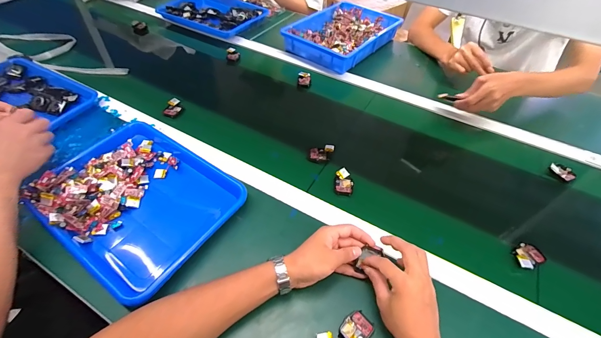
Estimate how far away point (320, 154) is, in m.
0.63
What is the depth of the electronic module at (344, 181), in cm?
58.1
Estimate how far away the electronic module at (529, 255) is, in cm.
49.5
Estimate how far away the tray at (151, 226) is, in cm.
52.0
